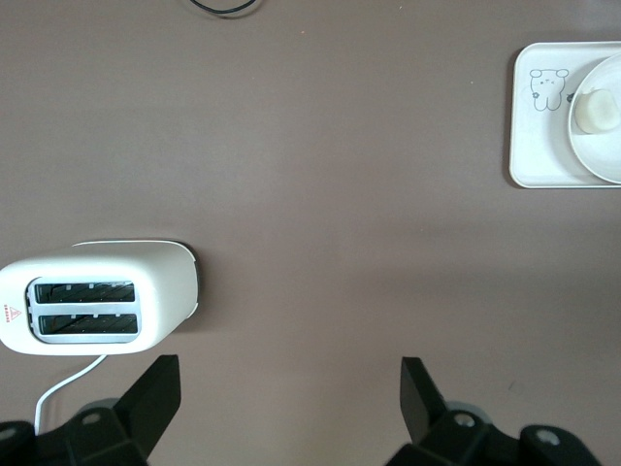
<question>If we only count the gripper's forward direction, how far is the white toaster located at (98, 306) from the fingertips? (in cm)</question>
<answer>Roughly 32.4 centimeters.</answer>
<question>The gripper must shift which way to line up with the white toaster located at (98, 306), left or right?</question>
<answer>I'm going with left.</answer>
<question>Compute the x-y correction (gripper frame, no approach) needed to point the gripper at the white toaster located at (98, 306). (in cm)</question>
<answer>It's 27.4 centimeters to the left and 5.8 centimeters down in the gripper's frame.</answer>
